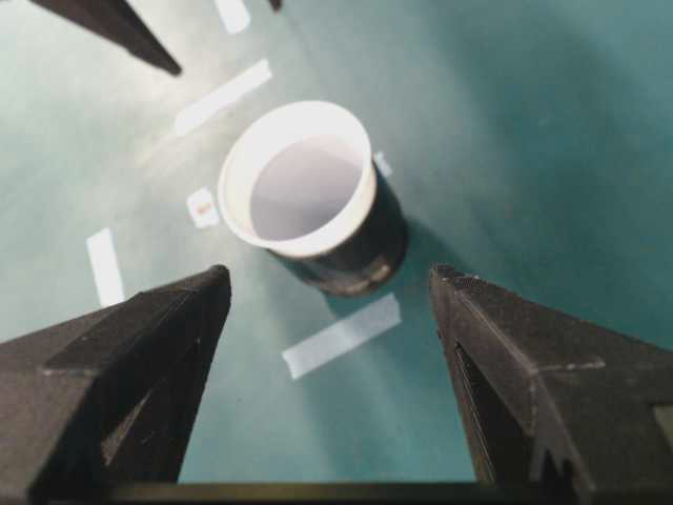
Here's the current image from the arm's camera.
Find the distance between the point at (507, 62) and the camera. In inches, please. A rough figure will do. About 16 inches.
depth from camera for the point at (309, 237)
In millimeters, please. About 280 millimeters.
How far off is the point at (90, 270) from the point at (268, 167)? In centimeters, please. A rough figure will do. About 19 centimeters.
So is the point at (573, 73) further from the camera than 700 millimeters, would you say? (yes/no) No.
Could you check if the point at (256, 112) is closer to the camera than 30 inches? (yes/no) Yes.
